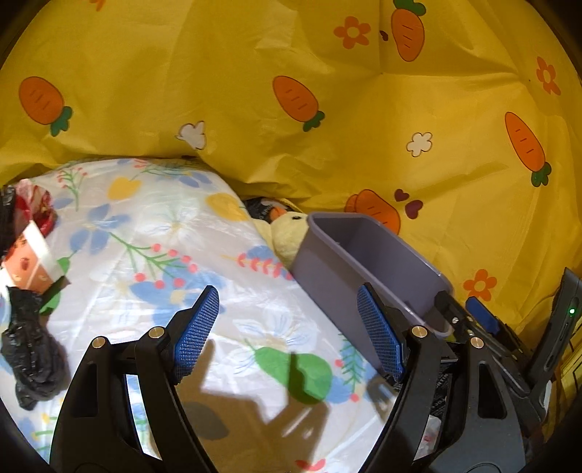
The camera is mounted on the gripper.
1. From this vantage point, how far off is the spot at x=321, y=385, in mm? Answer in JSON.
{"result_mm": 183}
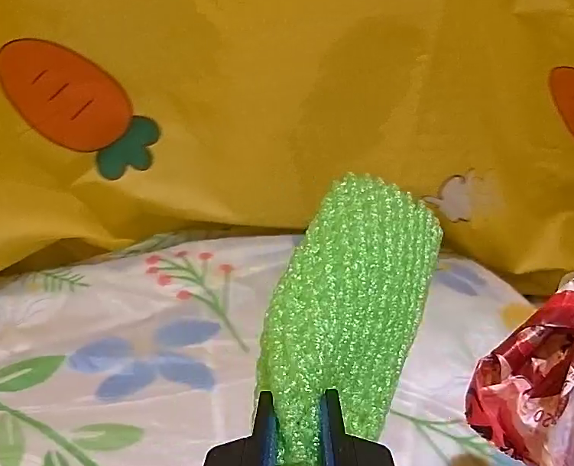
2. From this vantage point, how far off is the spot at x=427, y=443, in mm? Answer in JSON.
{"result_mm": 259}
